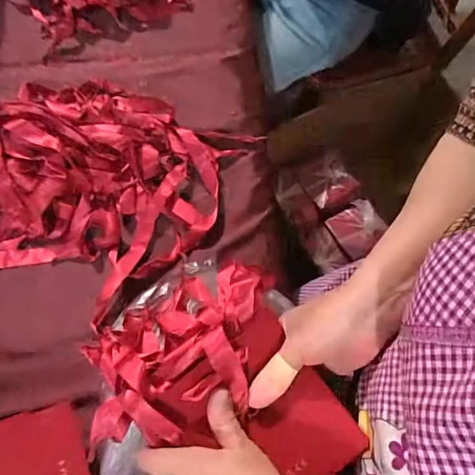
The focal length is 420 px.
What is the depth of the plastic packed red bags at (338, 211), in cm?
114.0
